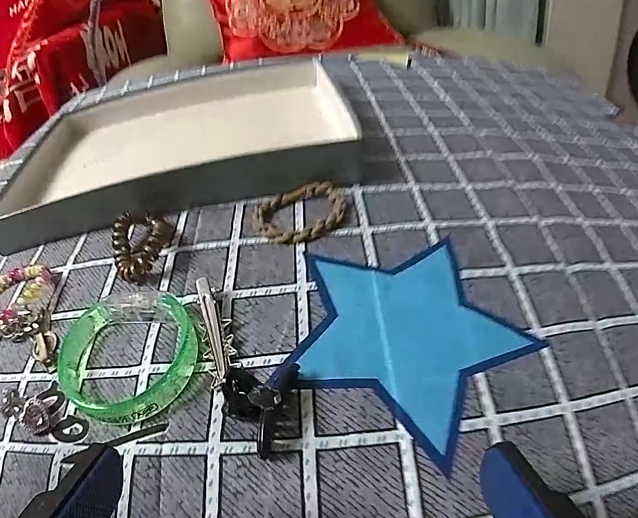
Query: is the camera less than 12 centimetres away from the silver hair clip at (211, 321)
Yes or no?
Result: no
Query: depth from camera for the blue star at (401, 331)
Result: 19.9 centimetres
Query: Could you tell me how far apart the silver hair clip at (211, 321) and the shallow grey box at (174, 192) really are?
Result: 11.4 centimetres
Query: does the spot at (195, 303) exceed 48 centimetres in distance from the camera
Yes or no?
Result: no
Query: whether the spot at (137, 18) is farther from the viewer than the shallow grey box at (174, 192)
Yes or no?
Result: yes
